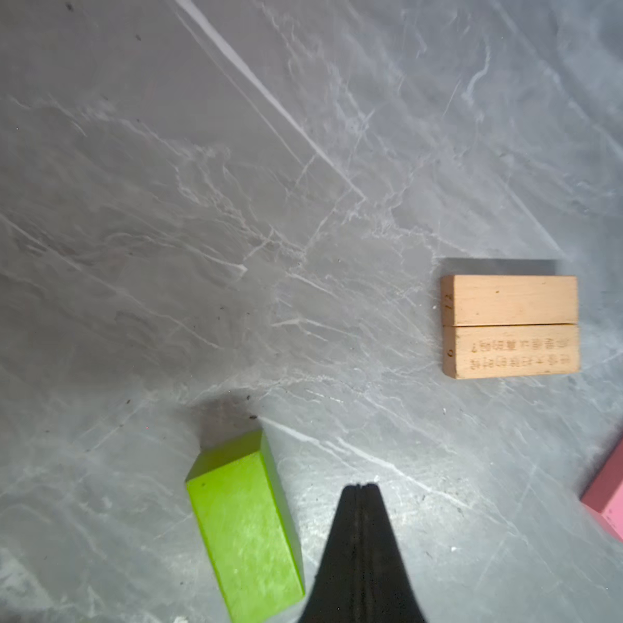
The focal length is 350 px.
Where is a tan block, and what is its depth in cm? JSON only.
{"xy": [535, 349], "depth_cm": 18.6}
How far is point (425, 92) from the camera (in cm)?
19.1
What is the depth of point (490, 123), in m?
0.200
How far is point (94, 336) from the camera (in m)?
0.152
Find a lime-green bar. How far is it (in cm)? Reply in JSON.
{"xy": [233, 483], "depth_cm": 13.8}
